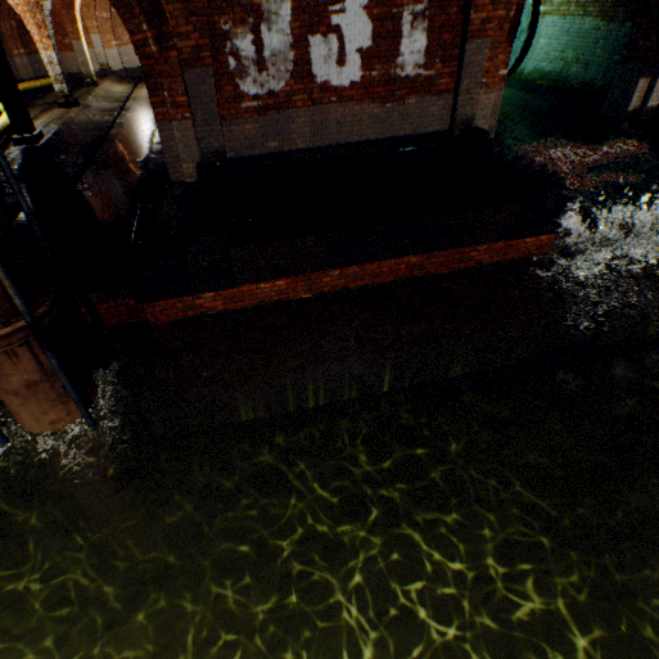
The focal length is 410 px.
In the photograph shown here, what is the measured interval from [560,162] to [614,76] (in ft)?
7.88

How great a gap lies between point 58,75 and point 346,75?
1267 centimetres

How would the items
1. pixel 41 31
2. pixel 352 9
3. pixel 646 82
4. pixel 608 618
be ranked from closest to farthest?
pixel 352 9 → pixel 608 618 → pixel 646 82 → pixel 41 31

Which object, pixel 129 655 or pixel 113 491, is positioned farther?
pixel 129 655

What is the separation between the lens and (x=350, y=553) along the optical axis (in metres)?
7.91

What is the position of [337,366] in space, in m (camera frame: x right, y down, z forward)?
(0.12, 0.78, 8.76)

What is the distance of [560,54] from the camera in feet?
38.1

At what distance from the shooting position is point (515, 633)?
7194mm

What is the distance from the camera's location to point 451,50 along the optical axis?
7614 mm

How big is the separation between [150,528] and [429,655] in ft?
16.8

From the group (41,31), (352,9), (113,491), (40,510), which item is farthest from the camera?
(41,31)

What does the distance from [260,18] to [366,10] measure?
1.82m

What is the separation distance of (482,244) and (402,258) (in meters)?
1.55

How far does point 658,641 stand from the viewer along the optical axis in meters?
7.03

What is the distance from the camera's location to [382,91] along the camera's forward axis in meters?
7.70

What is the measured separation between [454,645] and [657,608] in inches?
136

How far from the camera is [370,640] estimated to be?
23.1 feet

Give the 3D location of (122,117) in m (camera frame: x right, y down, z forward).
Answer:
(-7.98, -8.15, 14.89)

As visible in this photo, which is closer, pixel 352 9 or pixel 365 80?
pixel 352 9

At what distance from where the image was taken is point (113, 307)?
21.9 feet

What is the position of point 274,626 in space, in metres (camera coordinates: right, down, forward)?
(-0.96, 4.95, 7.01)

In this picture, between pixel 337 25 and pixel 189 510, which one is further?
pixel 189 510

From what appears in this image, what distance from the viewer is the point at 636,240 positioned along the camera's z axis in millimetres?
8660
